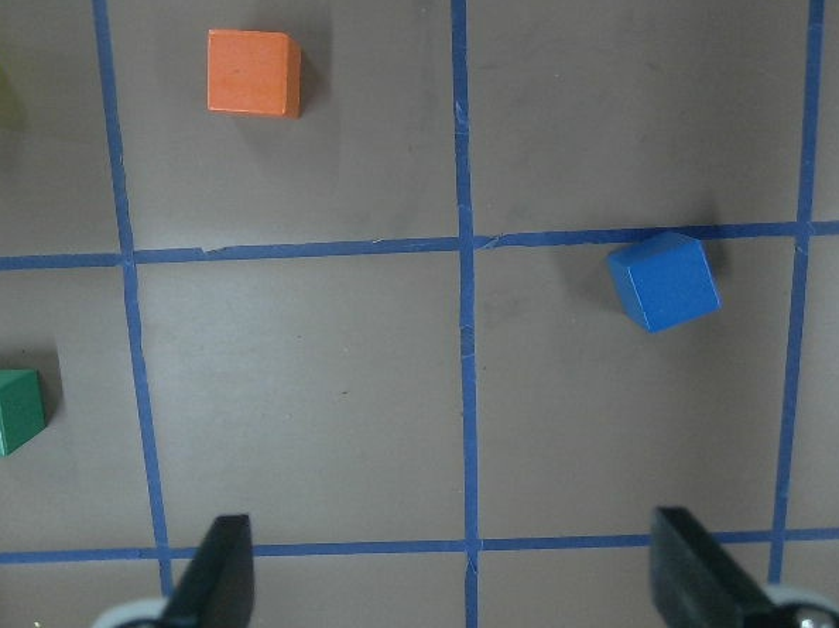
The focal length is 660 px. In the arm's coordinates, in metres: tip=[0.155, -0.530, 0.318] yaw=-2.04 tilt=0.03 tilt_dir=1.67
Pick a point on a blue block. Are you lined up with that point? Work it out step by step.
Blue block: pixel (660, 274)
Where the gripper would land: (427, 312)
Error right in the image ≈ 0.147 m
Error up in the image ≈ 0.030 m
Image right, in the arm's axes = (cos(yaw), sin(yaw)) = (cos(-2.04), sin(-2.04)) = (-0.452, -0.892)
Image up, in the arm's axes = (-sin(yaw), cos(yaw)) = (0.892, -0.452)
Move = error right × image right + error up × image up = 0.147 × (-0.452, -0.892) + 0.030 × (0.892, -0.452) = (-0.040, -0.145) m
Target = tip + move = (0.155, -0.530) + (-0.040, -0.145) = (0.115, -0.675) m
Length of the move = √((-0.040)² + (-0.145)²) = 0.150 m
Lined up (within 0.02 m)? 0.150 ≥ 0.02, so no
